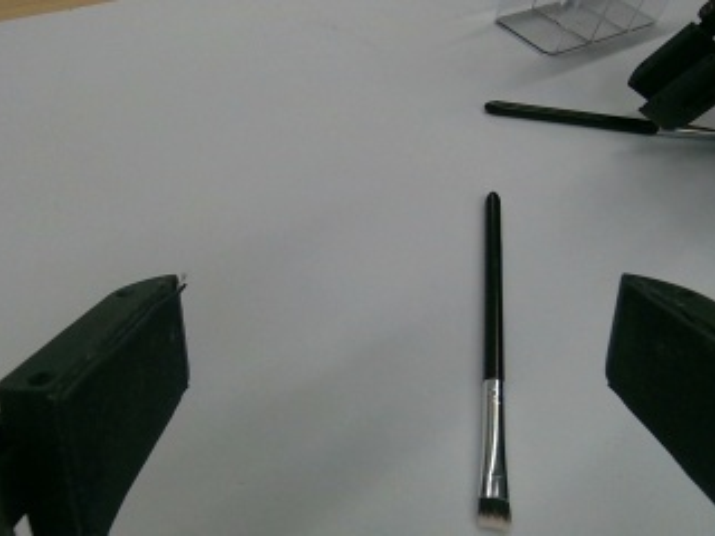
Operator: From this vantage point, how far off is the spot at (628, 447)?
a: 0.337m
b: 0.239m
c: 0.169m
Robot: c
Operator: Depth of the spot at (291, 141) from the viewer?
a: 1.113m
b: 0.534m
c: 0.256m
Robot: c
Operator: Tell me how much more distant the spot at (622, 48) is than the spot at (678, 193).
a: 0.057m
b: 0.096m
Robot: b
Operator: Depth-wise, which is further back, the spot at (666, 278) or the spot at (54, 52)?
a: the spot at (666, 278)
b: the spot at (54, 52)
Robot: b
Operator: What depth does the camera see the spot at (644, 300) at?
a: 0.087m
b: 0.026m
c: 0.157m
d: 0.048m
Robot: a
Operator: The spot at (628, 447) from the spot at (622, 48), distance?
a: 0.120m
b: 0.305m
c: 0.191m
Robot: b
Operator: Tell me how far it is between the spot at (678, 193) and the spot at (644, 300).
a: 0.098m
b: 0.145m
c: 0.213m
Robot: c
